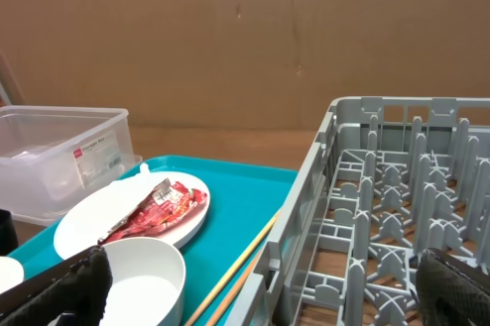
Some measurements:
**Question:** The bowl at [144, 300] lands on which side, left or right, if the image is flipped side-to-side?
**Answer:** right

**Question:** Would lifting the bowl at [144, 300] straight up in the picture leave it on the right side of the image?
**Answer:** no

